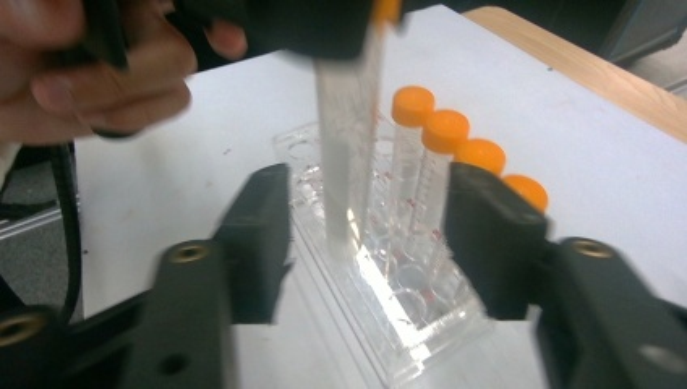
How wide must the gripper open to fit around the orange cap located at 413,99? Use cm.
1.9 cm.

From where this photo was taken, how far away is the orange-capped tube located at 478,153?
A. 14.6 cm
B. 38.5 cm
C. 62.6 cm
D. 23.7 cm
A

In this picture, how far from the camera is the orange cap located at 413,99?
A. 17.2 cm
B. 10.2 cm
A

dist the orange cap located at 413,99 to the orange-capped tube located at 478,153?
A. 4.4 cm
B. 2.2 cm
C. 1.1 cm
A

